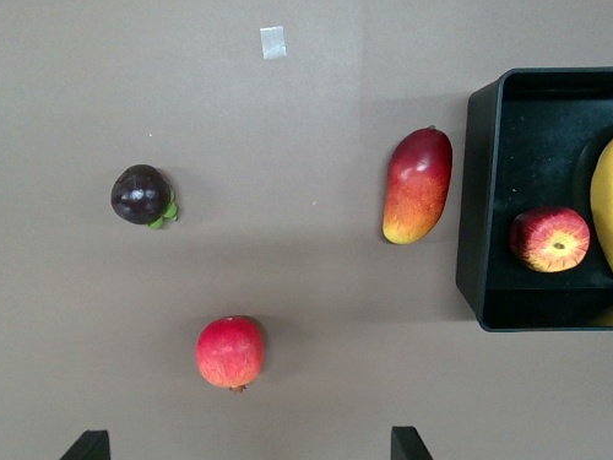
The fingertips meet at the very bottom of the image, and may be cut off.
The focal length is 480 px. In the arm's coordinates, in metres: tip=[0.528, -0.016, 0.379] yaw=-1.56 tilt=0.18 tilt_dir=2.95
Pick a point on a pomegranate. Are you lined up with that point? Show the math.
Pomegranate: pixel (232, 350)
Spot straight below the gripper: (286, 225)
Offset right in the picture ~ -0.057 m
Offset up in the picture ~ -0.121 m
Picture right, in the arm's axes = (cos(yaw), sin(yaw)) = (cos(-1.56), sin(-1.56)) = (0.011, -1.000)
Picture up, in the arm's axes = (-sin(yaw), cos(yaw)) = (1.000, 0.011)
Move = offset right * picture right + offset up * picture up = -0.057 * (0.011, -1.000) + (-0.121) * (1.000, 0.011) = (-0.122, 0.056) m
Goal = tip + move = (0.528, -0.016) + (-0.122, 0.056) = (0.406, 0.040) m
Distance to move = sqrt((-0.122)**2 + 0.056**2) = 0.134 m
Lined up (within 0.02 m)? 0.134 >= 0.02, so no
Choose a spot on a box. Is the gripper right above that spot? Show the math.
Box: pixel (476, 205)
Spot straight below the gripper: (286, 225)
Offset right in the picture ~ 0.190 m
Offset up in the picture ~ 0.029 m
Picture right, in the arm's axes = (cos(yaw), sin(yaw)) = (cos(-1.56), sin(-1.56)) = (0.011, -1.000)
Picture up, in the arm's axes = (-sin(yaw), cos(yaw)) = (1.000, 0.011)
Move = offset right * picture right + offset up * picture up = 0.190 * (0.011, -1.000) + 0.029 * (1.000, 0.011) = (0.031, -0.190) m
Goal = tip + move = (0.528, -0.016) + (0.031, -0.190) = (0.559, -0.206) m
Distance to move = sqrt(0.031**2 + (-0.190)**2) = 0.193 m
Lined up (within 0.02 m)? 0.193 >= 0.02, so no
